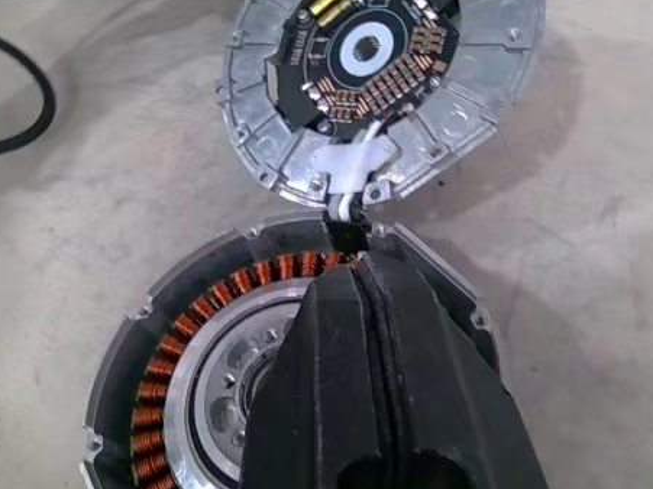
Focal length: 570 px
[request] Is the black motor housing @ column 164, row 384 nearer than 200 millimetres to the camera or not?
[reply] yes
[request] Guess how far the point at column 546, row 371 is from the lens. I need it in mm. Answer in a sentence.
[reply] Its depth is about 131 millimetres.
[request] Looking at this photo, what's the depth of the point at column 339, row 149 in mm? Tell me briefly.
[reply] 132 millimetres.
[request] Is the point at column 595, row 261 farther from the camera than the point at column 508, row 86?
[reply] yes
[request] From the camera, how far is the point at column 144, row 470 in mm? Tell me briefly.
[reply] 112 millimetres, roughly.
